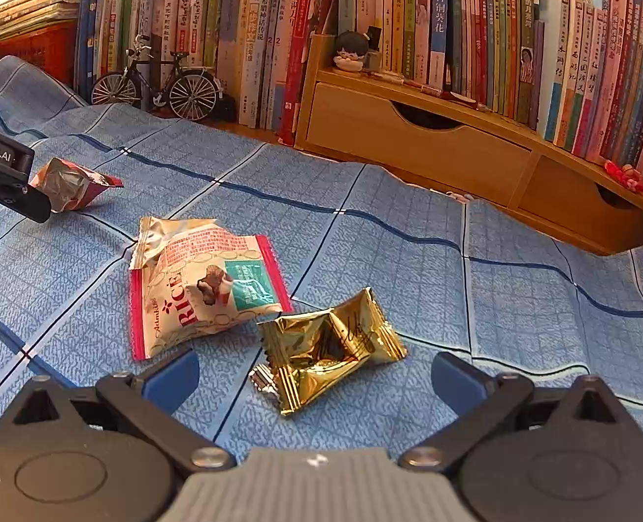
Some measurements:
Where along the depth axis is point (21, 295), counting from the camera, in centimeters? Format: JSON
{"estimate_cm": 16.2}

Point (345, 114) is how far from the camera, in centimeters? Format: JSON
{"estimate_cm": 35.8}

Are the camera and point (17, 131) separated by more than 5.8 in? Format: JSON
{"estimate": true}

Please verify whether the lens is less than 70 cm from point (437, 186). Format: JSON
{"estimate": true}

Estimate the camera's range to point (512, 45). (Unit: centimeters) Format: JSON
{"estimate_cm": 32.0}

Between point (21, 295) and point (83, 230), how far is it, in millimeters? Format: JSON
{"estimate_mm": 67}

